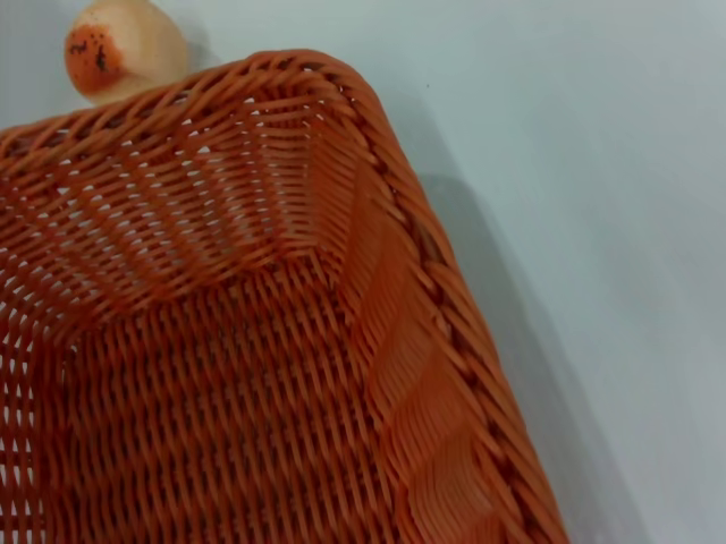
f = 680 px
What's the depth of the spot at (458, 18) in this frame?
[a] 0.131 m
[b] 0.374 m
[c] 0.221 m
[d] 0.631 m
[b]
I want to know how far the spot at (593, 281) is from the camera.
[a] 0.132 m
[b] 0.303 m
[c] 0.200 m
[d] 0.087 m
[b]
Which of the spot at (328, 465) and the spot at (608, 141) is at the greater distance from the camera?
[a] the spot at (328, 465)
[b] the spot at (608, 141)
[b]
